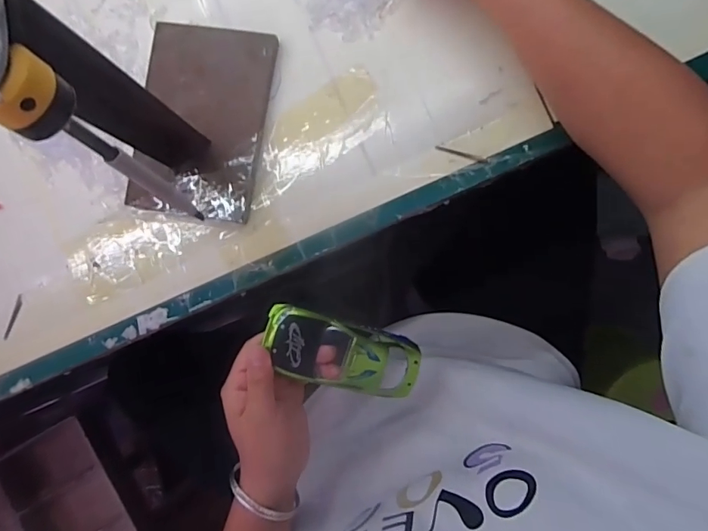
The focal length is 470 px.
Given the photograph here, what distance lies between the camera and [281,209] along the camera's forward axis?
1.210ft

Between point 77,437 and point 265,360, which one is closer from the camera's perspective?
point 265,360

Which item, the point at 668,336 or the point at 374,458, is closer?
the point at 668,336

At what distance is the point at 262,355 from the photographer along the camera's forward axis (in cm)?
33.6

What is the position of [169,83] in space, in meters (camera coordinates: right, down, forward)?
(-0.148, -0.145, 0.364)

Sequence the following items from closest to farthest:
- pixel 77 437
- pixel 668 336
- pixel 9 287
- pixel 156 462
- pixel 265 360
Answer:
pixel 668 336, pixel 265 360, pixel 9 287, pixel 77 437, pixel 156 462

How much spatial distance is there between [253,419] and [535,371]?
31.8 centimetres

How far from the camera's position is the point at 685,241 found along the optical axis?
291mm

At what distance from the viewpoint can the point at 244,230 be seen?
0.368m

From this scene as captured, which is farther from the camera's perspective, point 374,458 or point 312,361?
point 374,458

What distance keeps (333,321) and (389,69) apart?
0.201 m

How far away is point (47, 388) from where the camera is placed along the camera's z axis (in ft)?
3.336

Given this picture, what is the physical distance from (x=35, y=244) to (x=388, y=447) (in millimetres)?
352

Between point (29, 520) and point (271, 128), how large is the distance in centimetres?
66.3

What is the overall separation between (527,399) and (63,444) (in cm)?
62.1

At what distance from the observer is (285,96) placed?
36.8cm

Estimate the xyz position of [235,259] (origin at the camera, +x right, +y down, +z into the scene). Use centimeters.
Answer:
(-9.5, -0.5, 36.8)

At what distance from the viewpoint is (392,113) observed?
36.4cm

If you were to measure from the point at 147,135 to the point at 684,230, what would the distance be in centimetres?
33.9

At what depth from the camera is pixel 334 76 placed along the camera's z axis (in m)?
0.366

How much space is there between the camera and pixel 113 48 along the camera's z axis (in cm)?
37.6

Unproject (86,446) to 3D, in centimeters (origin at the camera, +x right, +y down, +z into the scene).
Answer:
(-37.1, 25.1, 63.0)

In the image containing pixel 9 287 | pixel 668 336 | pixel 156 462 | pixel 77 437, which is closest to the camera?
pixel 668 336
